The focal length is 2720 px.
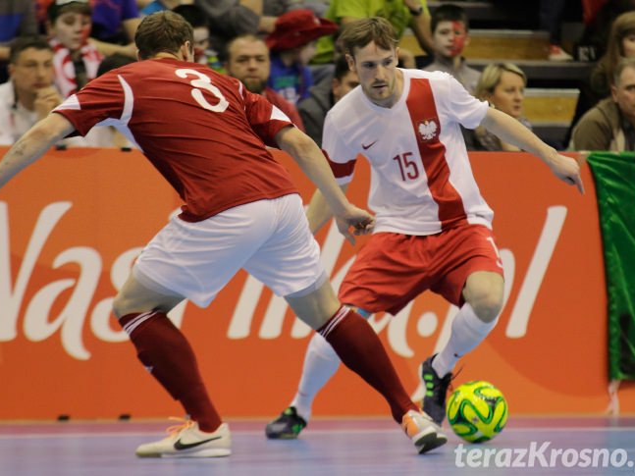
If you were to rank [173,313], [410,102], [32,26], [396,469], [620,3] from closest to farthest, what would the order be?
[396,469] → [410,102] → [173,313] → [32,26] → [620,3]

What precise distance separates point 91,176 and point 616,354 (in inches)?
148

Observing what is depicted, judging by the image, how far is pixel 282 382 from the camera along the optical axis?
17015mm

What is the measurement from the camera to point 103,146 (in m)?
17.1

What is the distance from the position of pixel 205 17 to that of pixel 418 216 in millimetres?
6177

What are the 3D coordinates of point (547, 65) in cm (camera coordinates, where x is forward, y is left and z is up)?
(2630, -222, 167)

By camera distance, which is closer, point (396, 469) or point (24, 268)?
point (396, 469)

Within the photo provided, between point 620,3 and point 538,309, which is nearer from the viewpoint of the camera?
point 538,309

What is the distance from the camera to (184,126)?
1242 cm

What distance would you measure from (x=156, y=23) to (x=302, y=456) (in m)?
2.21

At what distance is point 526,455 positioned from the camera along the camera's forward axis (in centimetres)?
1298

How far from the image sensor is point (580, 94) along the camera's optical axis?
22084mm

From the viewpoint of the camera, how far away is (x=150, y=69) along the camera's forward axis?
12.4 metres

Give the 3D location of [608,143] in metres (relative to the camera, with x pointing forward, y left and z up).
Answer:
(19.22, -2.06, 0.66)

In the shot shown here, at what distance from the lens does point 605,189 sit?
1796 cm

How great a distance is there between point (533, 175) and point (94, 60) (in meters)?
3.49

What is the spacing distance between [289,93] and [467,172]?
627cm

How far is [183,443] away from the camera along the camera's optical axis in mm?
12850

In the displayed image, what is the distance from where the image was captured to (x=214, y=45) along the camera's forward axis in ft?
69.0

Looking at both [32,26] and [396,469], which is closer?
[396,469]

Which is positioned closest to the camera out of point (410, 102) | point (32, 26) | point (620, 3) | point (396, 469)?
point (396, 469)

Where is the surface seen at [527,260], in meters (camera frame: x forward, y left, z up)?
(17.71, -1.36, -0.15)

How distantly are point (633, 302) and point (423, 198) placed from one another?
4.03m
